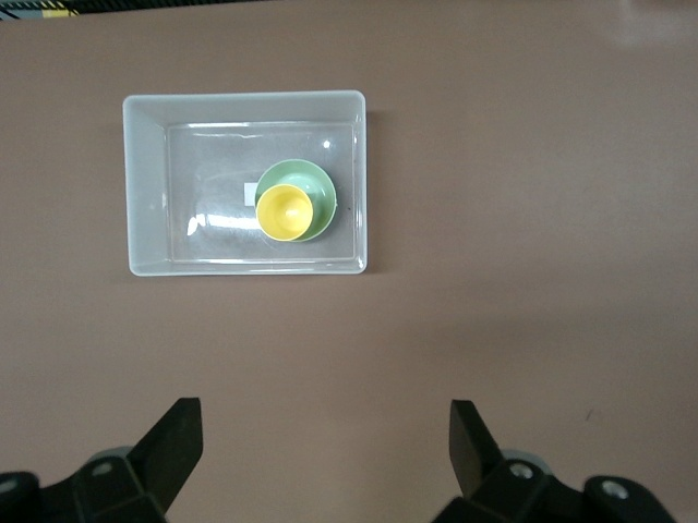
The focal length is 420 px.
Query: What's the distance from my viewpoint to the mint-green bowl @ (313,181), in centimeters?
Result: approx. 65.0 centimeters
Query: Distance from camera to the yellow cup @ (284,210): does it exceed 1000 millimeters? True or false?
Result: false
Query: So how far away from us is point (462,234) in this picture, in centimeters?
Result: approx. 65.7 centimeters
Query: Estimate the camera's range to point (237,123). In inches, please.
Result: approx. 25.6 inches
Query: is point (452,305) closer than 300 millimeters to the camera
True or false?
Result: false
